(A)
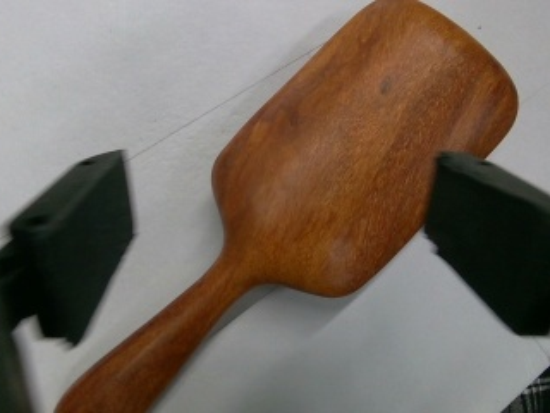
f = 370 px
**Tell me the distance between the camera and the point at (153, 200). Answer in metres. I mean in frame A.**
As far as I can tell, the point at (153, 200) is 0.181m from the camera.

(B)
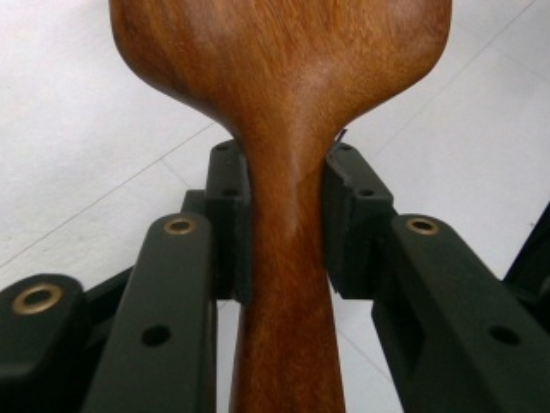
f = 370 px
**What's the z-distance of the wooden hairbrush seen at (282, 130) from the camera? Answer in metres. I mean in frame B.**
Seen from the camera, the wooden hairbrush seen at (282, 130) lies at a depth of 0.083m.

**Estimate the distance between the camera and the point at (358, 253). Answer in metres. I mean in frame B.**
As far as I can tell, the point at (358, 253) is 0.083m from the camera.

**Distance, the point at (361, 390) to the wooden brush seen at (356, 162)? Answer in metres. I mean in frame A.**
The point at (361, 390) and the wooden brush seen at (356, 162) are 0.105m apart.

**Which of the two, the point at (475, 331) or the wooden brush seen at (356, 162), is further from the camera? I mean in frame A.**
Between the wooden brush seen at (356, 162) and the point at (475, 331), the one that lies farther from the camera is the point at (475, 331).

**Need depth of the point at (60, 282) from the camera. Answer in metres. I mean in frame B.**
The distance from the camera to the point at (60, 282) is 0.064m.

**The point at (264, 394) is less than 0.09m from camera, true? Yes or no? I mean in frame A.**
No.

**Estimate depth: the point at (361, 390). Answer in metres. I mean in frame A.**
The estimated depth of the point at (361, 390) from the camera is 0.174m.

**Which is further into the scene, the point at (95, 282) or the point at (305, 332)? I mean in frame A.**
Between the point at (305, 332) and the point at (95, 282), the one that lies farther from the camera is the point at (305, 332).

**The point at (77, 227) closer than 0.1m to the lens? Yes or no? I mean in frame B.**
No.

